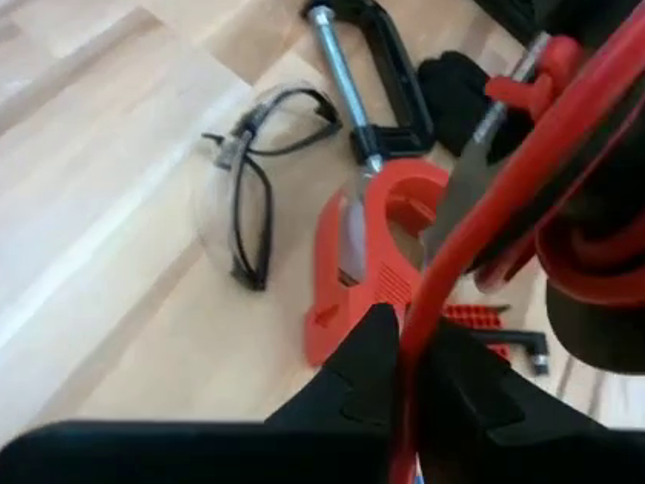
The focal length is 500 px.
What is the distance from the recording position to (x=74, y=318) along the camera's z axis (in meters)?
0.247

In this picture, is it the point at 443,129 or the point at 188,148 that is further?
the point at 443,129

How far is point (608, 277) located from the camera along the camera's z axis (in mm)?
83

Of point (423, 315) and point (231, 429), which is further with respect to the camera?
point (423, 315)

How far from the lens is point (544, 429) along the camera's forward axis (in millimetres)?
55

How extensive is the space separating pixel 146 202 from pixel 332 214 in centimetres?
10.5

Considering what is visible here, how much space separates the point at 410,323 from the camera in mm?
84

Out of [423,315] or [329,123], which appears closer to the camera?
[423,315]

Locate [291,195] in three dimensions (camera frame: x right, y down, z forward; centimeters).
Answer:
(-2.0, -3.0, 32.4)

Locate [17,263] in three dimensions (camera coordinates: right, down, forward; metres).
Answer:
(-0.148, 0.010, 0.245)

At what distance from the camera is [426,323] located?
0.082 m

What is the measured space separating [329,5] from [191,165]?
0.180m

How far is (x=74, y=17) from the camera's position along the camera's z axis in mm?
305

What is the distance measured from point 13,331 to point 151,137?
12.8 cm

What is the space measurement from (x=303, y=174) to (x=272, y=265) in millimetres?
70

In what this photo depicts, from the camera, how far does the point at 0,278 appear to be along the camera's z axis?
240mm

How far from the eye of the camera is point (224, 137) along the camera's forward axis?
1.045 feet

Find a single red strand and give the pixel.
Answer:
[418, 321]

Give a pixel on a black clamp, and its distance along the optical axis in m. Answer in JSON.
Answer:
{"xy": [396, 62], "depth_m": 0.398}
